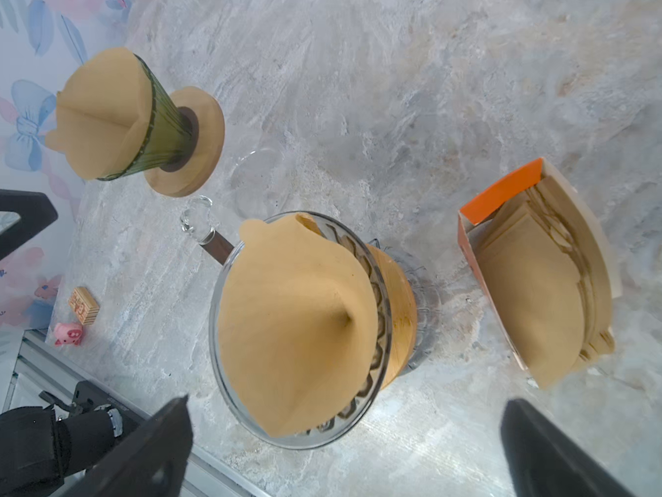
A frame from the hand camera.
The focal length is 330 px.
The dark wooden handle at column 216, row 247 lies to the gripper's left.
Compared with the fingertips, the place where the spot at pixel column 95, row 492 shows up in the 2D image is lower.
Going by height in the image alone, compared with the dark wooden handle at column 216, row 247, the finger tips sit lower.
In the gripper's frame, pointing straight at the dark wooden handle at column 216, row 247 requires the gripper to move down.
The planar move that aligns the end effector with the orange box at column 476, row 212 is 79 millimetres to the right and 7 millimetres up.
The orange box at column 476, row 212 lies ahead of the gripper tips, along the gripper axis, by 117 millimetres.
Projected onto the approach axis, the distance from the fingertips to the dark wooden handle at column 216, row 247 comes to 229 millimetres.
